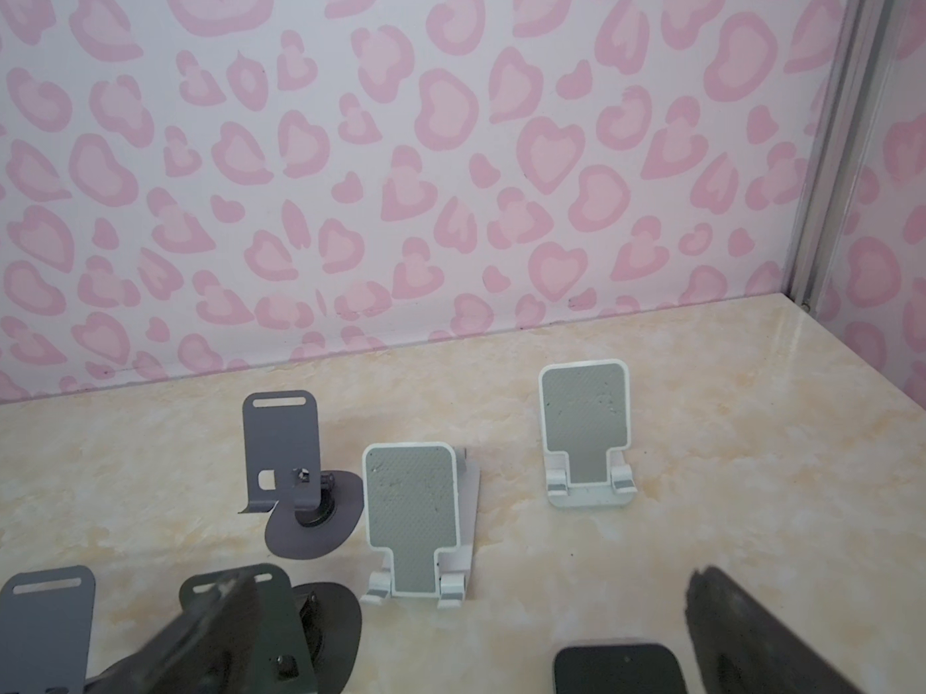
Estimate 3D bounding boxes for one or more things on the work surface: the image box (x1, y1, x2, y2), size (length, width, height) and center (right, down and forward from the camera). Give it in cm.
- white phone stand: [361, 442, 480, 608], [10.5, 7.0, 8.9], [-2.7, 10.3, 32.3] cm
- white phone stand: [539, 360, 637, 507], [6.5, 5.0, 9.4], [9.3, 6.6, 33.9] cm

